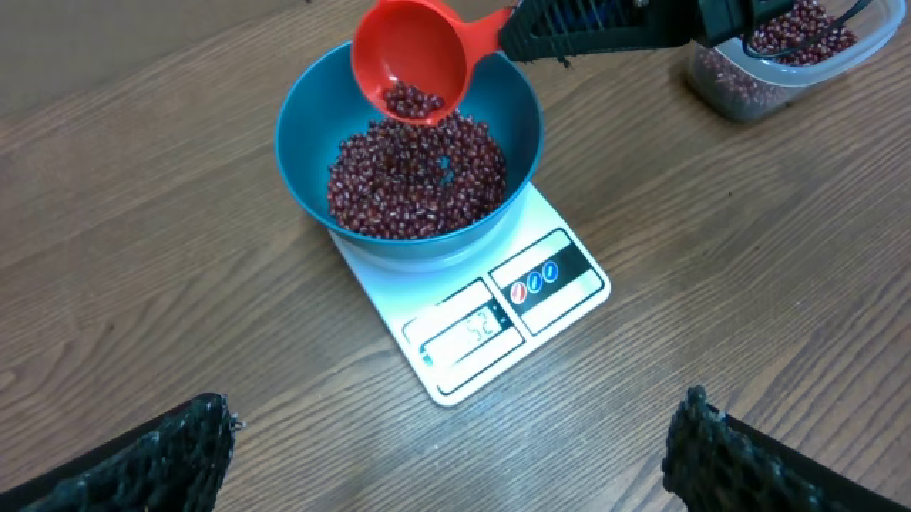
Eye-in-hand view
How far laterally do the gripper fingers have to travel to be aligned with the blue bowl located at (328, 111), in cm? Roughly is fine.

Left: 9 centimetres

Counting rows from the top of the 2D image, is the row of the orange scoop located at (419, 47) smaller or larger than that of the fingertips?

Smaller

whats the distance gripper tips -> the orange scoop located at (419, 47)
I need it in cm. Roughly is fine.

Approximately 21 centimetres

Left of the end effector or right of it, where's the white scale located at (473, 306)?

Right

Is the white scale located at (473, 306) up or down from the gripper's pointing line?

Down

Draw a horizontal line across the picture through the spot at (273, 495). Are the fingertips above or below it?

Above

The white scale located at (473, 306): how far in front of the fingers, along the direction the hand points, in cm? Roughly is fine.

Approximately 21 centimetres

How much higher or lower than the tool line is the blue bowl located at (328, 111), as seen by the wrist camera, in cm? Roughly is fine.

Up: 2 centimetres

